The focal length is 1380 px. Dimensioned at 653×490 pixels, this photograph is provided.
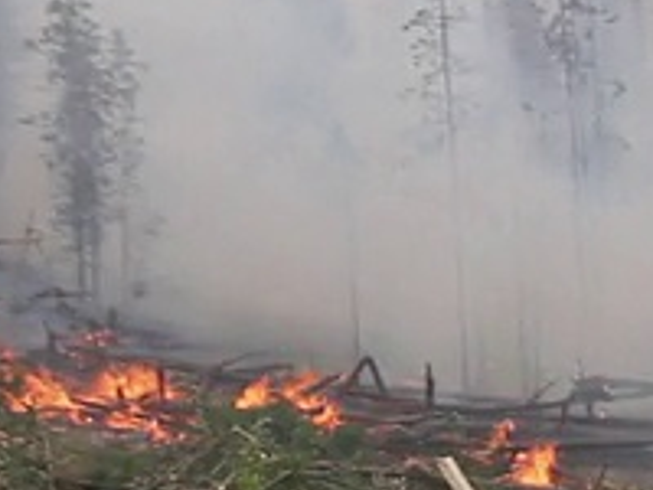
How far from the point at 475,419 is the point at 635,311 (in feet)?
6.46

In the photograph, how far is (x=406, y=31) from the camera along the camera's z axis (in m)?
15.6

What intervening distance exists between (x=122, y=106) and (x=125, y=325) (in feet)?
7.91

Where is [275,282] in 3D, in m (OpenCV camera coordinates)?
(-0.51, 0.39, 15.02)

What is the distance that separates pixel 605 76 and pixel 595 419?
392 centimetres

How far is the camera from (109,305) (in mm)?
15571

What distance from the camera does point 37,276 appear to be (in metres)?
15.8

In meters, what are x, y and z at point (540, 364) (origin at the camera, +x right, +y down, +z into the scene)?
(2.18, 1.21, 13.95)

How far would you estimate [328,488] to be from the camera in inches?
405

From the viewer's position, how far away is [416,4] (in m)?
15.7

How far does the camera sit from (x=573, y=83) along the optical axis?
49.7 ft

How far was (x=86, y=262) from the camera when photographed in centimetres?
1574

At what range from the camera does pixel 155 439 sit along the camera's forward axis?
41.8 feet

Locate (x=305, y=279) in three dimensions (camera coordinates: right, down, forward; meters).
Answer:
(-0.20, 0.36, 14.98)

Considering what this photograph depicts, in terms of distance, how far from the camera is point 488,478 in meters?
12.1

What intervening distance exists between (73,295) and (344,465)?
18.6ft
